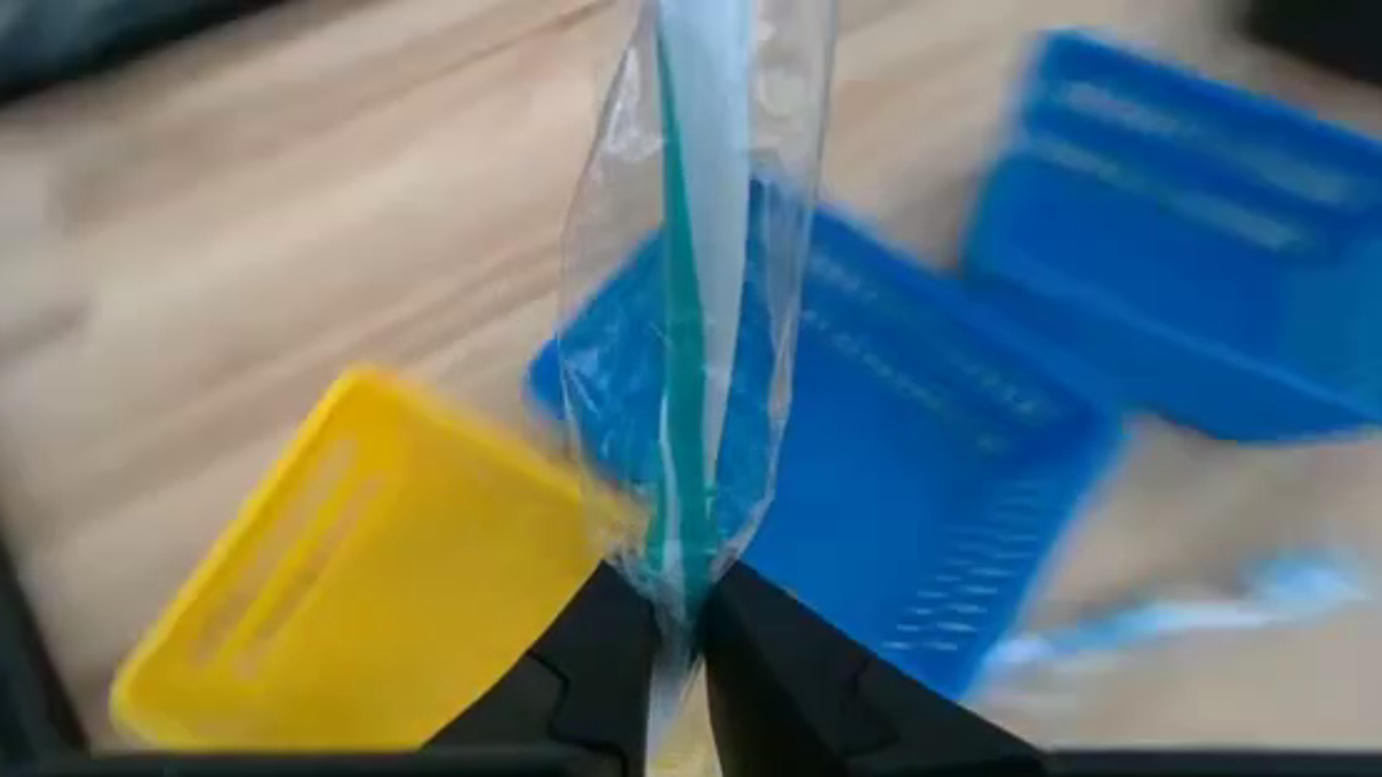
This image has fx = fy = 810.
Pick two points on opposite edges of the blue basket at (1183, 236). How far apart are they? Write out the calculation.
Physical size ~ 11.7 cm
Edge pixels: (1153, 408), (1260, 99)
Size in the image = sqrt((1260 - 1153)**2 + (408 - 99)**2) = 327 px
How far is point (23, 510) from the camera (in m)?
0.268
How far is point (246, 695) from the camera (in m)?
0.241
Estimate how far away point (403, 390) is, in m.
0.234
